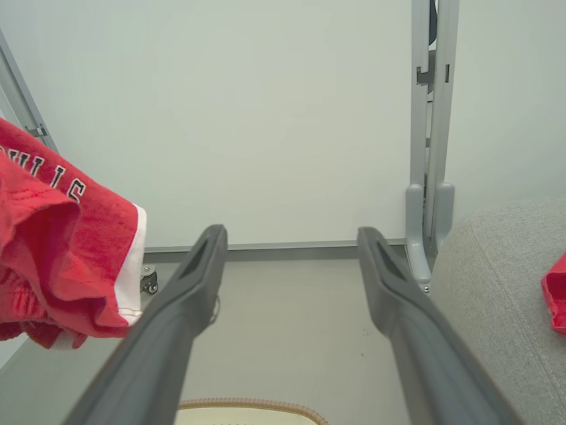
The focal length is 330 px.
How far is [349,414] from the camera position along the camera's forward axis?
0.589 m

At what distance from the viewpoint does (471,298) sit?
1.306ft

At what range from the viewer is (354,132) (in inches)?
29.79

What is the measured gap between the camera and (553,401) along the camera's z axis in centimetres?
26.0

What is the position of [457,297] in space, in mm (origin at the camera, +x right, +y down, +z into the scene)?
(226, 111, 429)

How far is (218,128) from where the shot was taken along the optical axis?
80.7 centimetres

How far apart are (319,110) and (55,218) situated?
0.659 m

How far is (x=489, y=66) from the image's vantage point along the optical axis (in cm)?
64.2

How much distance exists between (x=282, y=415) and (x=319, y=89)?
0.621m

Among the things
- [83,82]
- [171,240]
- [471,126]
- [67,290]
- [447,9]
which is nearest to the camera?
[67,290]

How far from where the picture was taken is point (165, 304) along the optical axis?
0.250 ft

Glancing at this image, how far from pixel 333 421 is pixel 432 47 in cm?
73.4

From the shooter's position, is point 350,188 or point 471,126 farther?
point 350,188

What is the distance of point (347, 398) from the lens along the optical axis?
24.18 inches

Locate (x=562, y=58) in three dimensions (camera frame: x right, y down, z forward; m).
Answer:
(0.534, -0.294, 0.611)

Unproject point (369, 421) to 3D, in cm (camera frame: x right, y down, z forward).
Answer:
(15.0, 36.4, 57.1)

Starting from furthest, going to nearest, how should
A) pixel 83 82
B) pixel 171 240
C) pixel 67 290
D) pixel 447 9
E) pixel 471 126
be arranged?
pixel 171 240
pixel 83 82
pixel 471 126
pixel 447 9
pixel 67 290

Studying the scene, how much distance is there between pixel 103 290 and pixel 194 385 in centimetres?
59.1

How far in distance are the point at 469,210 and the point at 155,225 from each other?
858 millimetres

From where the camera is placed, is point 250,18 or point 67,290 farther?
point 250,18

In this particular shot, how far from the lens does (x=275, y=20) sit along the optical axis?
2.191 ft

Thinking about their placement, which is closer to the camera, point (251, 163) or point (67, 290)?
point (67, 290)

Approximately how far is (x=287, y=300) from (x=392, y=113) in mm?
519
